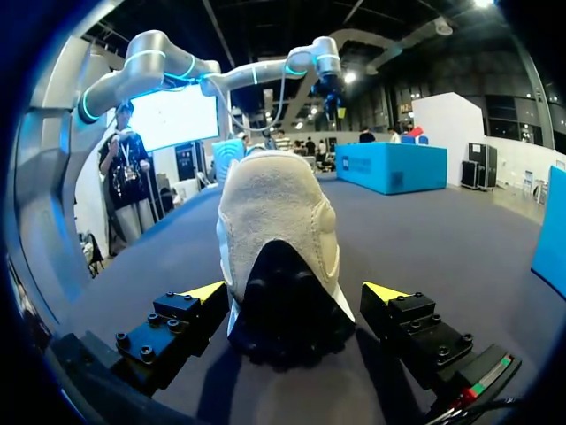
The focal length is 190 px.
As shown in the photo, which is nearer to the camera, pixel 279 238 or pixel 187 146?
pixel 279 238

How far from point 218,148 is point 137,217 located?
2125 mm

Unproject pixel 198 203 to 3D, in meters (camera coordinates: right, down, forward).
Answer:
(-0.342, -0.051, 0.595)

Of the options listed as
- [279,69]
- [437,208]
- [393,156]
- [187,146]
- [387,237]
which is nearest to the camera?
[387,237]

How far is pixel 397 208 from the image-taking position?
13.91 inches

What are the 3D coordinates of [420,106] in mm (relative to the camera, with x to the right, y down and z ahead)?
(3870, -3431, 4017)

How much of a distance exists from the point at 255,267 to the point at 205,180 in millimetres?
4799

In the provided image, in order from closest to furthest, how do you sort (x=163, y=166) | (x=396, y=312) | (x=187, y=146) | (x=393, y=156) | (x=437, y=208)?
1. (x=396, y=312)
2. (x=437, y=208)
3. (x=393, y=156)
4. (x=163, y=166)
5. (x=187, y=146)

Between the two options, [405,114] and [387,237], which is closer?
[387,237]

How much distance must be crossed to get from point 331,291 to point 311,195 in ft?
0.19

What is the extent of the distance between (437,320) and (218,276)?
0.680ft

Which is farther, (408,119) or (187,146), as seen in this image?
(408,119)

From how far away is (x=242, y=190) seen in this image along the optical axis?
0.08 meters

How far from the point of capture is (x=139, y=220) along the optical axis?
4.197 feet

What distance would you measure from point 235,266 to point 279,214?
33 mm

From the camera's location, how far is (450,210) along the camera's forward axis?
0.31 meters

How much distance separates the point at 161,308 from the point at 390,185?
20.29 inches

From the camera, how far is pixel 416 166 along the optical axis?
44.0cm

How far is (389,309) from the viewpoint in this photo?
7.2 cm

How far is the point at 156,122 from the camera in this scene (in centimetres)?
135.9

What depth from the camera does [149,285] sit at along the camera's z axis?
0.565 ft

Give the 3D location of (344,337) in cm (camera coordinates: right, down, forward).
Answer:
(3.4, 8.3, 10.7)

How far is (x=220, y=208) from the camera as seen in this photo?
8.7 cm
